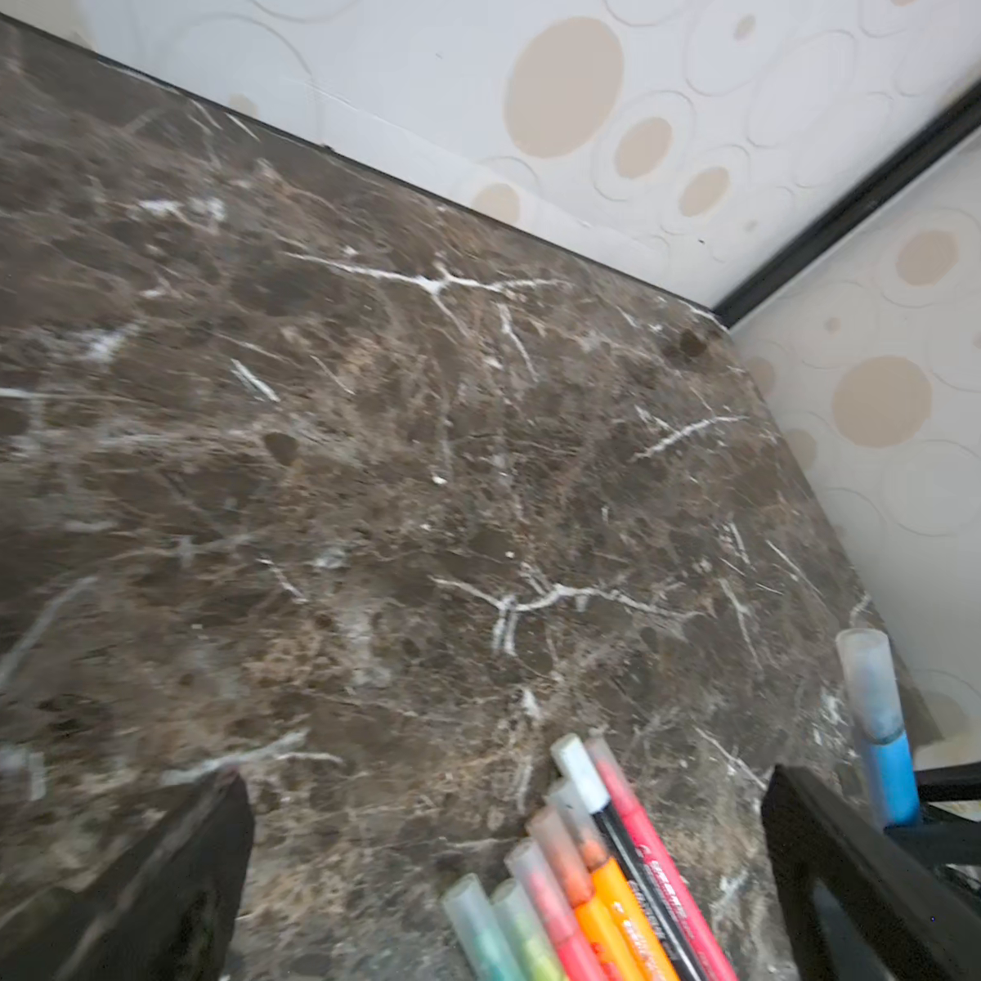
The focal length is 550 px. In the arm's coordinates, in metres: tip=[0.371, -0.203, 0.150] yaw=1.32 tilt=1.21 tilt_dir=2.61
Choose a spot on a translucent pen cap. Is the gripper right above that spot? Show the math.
Translucent pen cap: pixel (527, 866)
Where the gripper would land: (261, 868)
Offset right in the image ≈ 0.104 m
Offset up in the image ≈ 0.004 m
Image right, in the arm's axes = (cos(yaw), sin(yaw)) = (cos(1.32), sin(1.32)) = (0.248, 0.969)
Image up, in the arm's axes = (-sin(yaw), cos(yaw)) = (-0.969, 0.248)
Move = offset right × image right + offset up × image up = 0.104 × (0.248, 0.969) + 0.004 × (-0.969, 0.248) = (0.022, 0.102) m
Goal = tip + move = (0.371, -0.203) + (0.022, 0.102) = (0.393, -0.101) m
Length of the move = √(0.022² + 0.102²) = 0.104 m
Lined up (within 0.02 m)? 0.104 ≥ 0.02, so no
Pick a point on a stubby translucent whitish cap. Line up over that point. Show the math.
Stubby translucent whitish cap: pixel (571, 758)
Where the gripper would land: (261, 868)
Offset right in the image ≈ 0.129 m
Offset up in the image ≈ 0.046 m
Image right, in the arm's axes = (cos(yaw), sin(yaw)) = (cos(1.32), sin(1.32)) = (0.248, 0.969)
Image up, in the arm's axes = (-sin(yaw), cos(yaw)) = (-0.969, 0.248)
Move = offset right × image right + offset up × image up = 0.129 × (0.248, 0.969) + 0.046 × (-0.969, 0.248) = (-0.013, 0.136) m
Goal = tip + move = (0.371, -0.203) + (-0.013, 0.136) = (0.358, -0.067) m
Length of the move = √((-0.013)² + 0.136²) = 0.137 m
Lined up already (within 0.02 m)? 0.137 ≥ 0.02, so no
